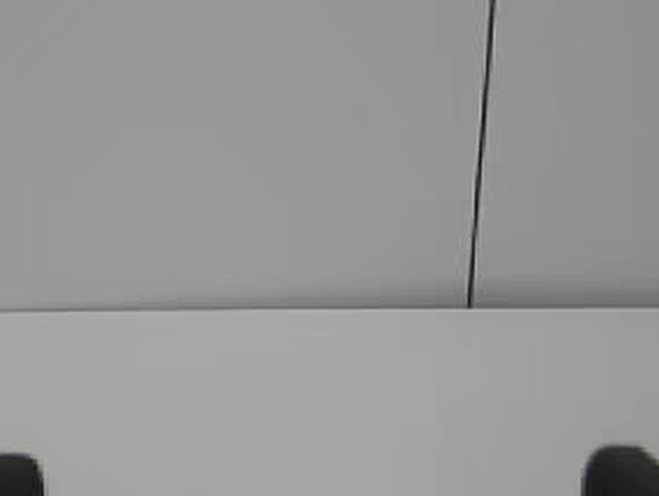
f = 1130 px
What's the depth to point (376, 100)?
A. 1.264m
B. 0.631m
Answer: B
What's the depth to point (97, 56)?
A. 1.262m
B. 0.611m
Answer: B
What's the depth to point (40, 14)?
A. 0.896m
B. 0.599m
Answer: B
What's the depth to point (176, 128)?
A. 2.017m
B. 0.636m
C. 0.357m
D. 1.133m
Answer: B
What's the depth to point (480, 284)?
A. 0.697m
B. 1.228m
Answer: A
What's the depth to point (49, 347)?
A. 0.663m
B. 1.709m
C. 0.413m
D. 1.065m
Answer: A
